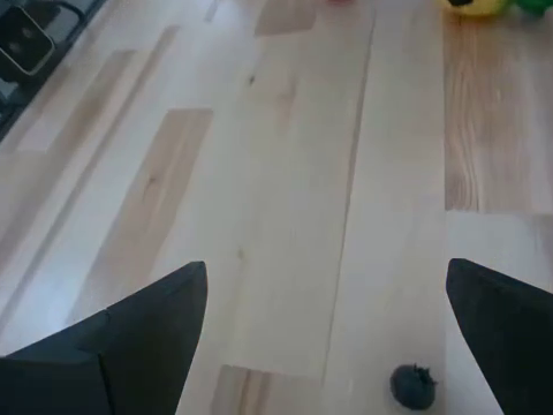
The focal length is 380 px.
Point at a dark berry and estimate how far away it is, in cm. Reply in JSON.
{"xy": [414, 386], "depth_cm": 12.9}
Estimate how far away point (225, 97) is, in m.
0.251
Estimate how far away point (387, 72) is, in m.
0.227
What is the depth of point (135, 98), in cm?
27.5
